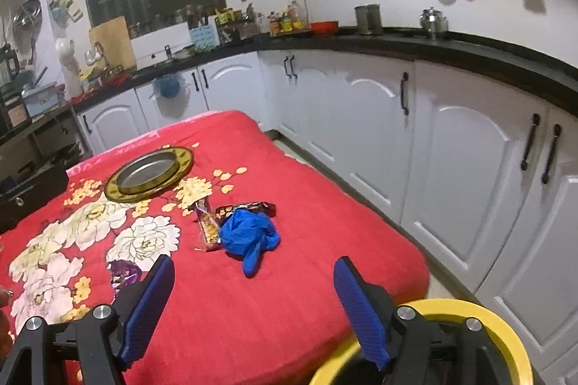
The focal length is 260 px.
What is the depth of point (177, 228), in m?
0.347
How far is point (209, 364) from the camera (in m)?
0.187
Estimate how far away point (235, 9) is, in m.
1.764
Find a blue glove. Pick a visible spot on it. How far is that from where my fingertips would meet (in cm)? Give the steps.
Where the fingertips would meet: pixel (256, 265), depth: about 12.9 cm
Blue glove: pixel (247, 233), depth: about 27.7 cm
Ahead = object depth - fingertip depth = 27.7 - 12.9 = 14.8 cm
Right of the fingertips: about -0.8 cm
Down from the fingertips: about 0.7 cm
Straight-line distance = sqrt(ahead^2 + right^2 + down^2) = sqrt(14.8^2 + (-0.8)^2 + 0.7^2) = 14.8 cm
